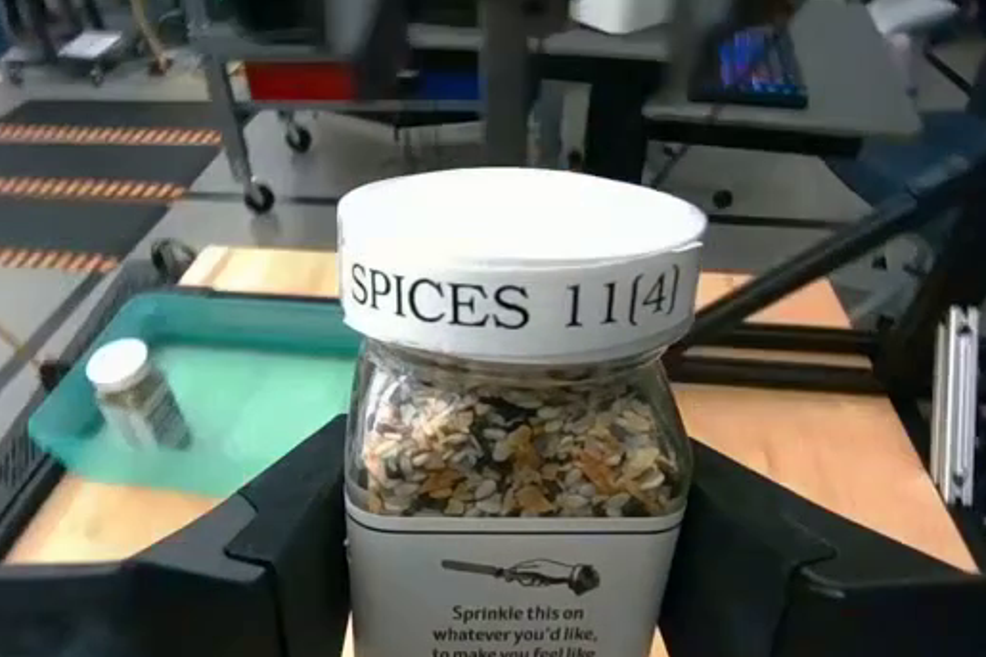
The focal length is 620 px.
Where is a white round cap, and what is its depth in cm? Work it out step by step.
Location: (117, 364)
Endpoints: (87, 364), (148, 364)
Span in pixels = 148 - 87 = 61 px
Actual span: about 4.9 cm
Depth = focal length * actual span / span in pixels = 620 * 4.9 / 61 = 49.8 cm
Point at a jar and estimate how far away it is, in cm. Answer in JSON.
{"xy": [523, 269], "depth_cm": 5.5}
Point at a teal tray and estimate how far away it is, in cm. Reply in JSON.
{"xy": [255, 353], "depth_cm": 64.2}
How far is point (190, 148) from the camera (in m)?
2.999
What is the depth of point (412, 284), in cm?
5.8
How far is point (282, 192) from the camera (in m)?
2.598
